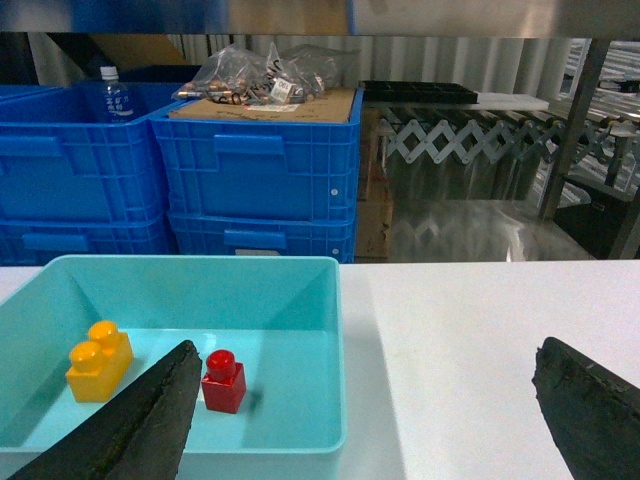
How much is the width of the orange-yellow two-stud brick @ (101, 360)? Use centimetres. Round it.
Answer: 6 cm.
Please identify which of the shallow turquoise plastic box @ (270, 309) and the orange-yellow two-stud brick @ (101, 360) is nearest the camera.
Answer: The orange-yellow two-stud brick.
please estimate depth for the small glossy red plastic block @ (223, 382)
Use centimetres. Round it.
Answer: 37 cm.
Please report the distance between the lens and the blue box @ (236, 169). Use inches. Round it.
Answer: 25 in.
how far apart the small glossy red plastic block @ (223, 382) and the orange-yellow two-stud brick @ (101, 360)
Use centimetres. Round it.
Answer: 12 cm.
